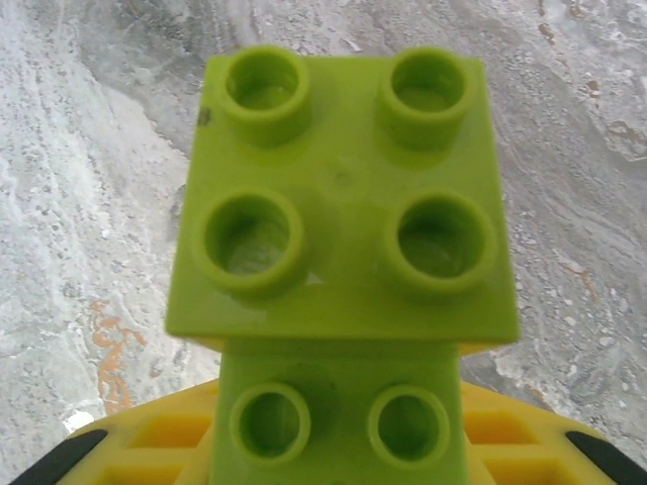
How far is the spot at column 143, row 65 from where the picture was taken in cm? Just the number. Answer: 18
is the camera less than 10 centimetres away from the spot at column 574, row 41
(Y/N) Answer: N
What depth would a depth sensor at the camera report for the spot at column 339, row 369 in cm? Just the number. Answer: 5
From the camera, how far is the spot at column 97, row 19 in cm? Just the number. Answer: 18
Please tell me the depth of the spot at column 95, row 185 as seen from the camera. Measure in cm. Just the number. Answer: 17
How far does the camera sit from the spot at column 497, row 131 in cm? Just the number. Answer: 18
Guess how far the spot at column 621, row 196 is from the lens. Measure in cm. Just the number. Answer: 17
